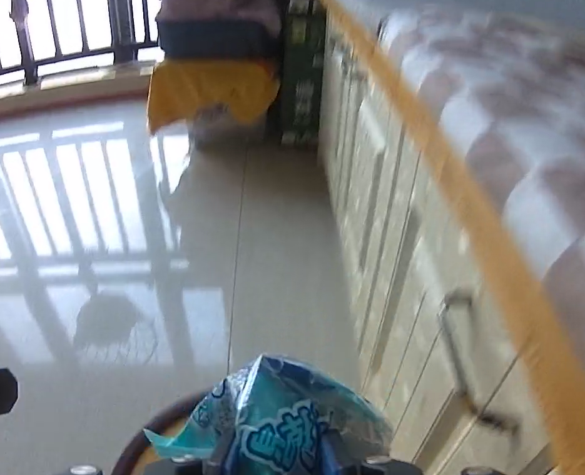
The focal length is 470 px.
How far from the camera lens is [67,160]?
1.34 m

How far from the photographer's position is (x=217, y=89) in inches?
45.73

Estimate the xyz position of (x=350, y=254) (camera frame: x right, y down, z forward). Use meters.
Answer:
(0.096, 0.026, 0.765)

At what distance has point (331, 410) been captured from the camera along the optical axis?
0.405 ft

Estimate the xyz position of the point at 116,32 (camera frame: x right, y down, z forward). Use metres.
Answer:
(-0.693, -0.862, 1.675)

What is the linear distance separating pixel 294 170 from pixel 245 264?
0.40 metres

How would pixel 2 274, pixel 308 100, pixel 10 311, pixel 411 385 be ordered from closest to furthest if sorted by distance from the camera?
pixel 411 385 → pixel 10 311 → pixel 2 274 → pixel 308 100

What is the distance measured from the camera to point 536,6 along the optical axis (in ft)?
1.62

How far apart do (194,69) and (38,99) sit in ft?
3.20

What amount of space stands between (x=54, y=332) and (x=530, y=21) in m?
0.87

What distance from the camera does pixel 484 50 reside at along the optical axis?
0.28 meters

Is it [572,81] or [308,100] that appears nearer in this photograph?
[572,81]

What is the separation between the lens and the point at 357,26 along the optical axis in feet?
1.69

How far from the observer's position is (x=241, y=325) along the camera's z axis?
809 mm

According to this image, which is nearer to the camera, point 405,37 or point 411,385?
point 405,37

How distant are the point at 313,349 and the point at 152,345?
0.28 meters

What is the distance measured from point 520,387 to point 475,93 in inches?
6.05

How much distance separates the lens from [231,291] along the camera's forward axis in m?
0.88

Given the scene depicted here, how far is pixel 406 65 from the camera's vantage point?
0.951ft

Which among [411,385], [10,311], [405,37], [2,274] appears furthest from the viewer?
[2,274]

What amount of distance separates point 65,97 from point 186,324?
4.545ft

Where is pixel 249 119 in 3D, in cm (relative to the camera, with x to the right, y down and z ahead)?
(-11.3, -31.9, 122.1)
